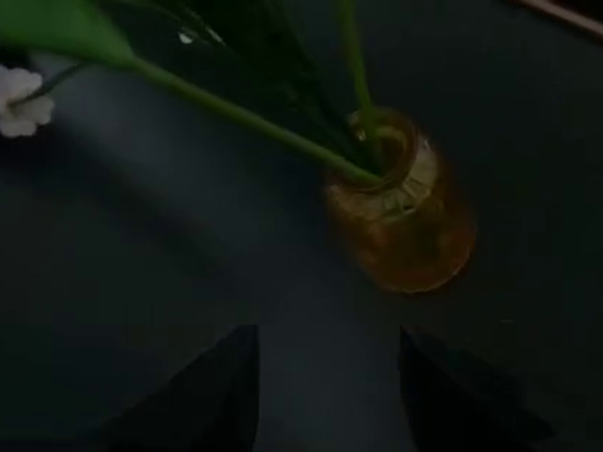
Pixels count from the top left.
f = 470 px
From the camera's angle, does the leaf at <60, 26> head right if it's pushed away from the green stem at <366, 118>?
A. yes
B. no
B
To narrow the gap between the green stem at <366, 118> and the leaf at <60, 26> by nudging only the leaf at <60, 26>, which side of the leaf at <60, 26> do you touch, left or right, in the camera's view?
A. right
B. left
B
Suppose scene points in front of the lens get negative z values. Which object's z is the minimum of the two, the leaf at <60, 26> or the green stem at <366, 118>?
A. the green stem
B. the leaf
A
To make the green stem at <366, 118> as far from the camera as the leaf at <60, 26>, which way would the green stem at <366, 118> need to move, toward the camera or away from the camera?
A. away from the camera
B. toward the camera
B
